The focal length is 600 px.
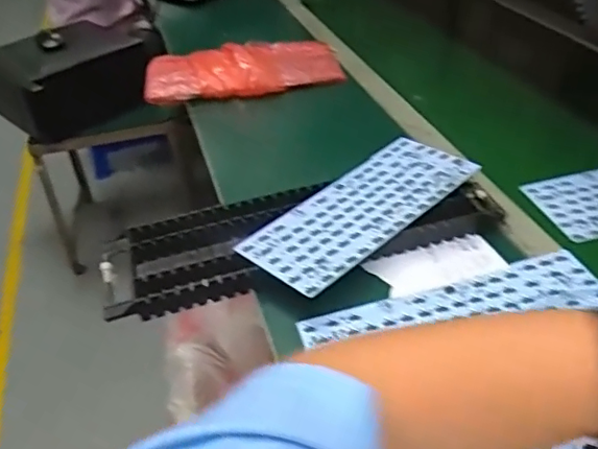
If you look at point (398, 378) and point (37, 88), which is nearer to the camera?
point (398, 378)

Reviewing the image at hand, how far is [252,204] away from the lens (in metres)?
0.76

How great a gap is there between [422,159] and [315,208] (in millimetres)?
171

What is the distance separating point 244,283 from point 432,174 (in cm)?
28.0

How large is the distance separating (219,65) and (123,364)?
143.7cm

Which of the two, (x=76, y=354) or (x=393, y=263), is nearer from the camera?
(x=393, y=263)

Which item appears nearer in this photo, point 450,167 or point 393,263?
point 393,263

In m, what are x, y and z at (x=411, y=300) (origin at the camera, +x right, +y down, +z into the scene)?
(0.118, 0.079, 0.631)

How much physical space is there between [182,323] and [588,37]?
0.93 metres

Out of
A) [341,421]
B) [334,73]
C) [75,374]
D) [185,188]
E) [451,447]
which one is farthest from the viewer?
[75,374]

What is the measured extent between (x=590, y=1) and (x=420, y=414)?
105.7 centimetres

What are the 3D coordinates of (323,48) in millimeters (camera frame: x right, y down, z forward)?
(46, -340, 1162)

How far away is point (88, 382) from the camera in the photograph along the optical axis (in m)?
2.11

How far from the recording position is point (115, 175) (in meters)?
2.35

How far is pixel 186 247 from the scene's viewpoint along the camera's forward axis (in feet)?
2.32

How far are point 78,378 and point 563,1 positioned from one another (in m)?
1.84

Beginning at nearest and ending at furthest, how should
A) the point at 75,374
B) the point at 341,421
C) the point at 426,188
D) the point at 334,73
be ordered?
the point at 341,421
the point at 426,188
the point at 334,73
the point at 75,374

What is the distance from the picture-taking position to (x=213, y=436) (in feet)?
0.87

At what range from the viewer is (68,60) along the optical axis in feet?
5.79

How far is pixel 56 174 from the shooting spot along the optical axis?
185.3cm

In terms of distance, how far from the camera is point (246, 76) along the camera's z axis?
1.05 m

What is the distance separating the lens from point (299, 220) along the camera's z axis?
27.53 inches

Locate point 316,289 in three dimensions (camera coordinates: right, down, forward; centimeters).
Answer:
(1.8, 6.6, 60.5)
